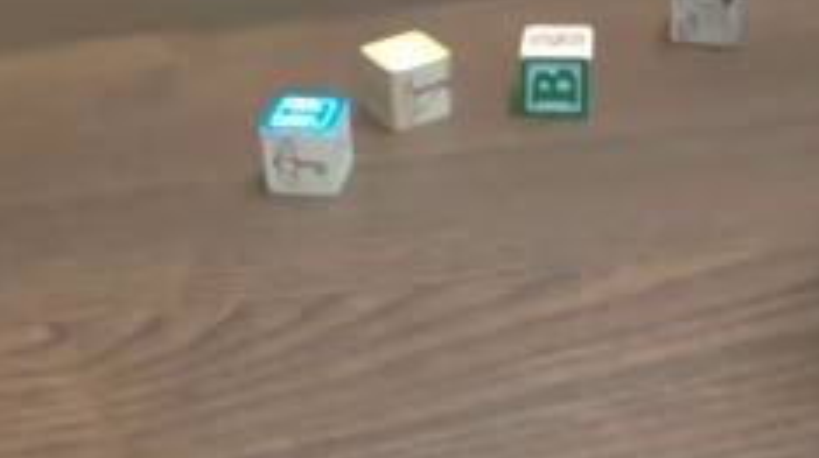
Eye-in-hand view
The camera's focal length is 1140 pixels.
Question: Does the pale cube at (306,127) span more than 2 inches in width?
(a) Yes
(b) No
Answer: (b) No

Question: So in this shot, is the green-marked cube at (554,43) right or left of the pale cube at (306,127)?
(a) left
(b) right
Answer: (b) right

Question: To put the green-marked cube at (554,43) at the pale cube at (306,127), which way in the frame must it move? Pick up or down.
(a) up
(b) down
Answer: (b) down

